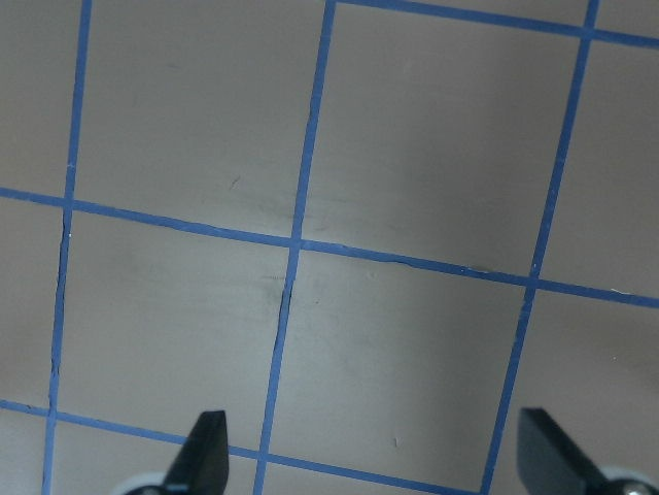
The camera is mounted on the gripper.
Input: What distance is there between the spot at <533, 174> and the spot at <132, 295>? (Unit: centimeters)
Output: I get 42.5 cm.
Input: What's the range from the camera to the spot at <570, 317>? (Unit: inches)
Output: Depth: 18.7 in.
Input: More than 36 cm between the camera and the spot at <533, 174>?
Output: Yes
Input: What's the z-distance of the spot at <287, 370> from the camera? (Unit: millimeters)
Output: The camera is 502 mm from the spot at <287, 370>.
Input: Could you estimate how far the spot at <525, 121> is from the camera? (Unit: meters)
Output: The camera is 0.453 m from the spot at <525, 121>.
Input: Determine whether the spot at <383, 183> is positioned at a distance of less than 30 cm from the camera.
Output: No
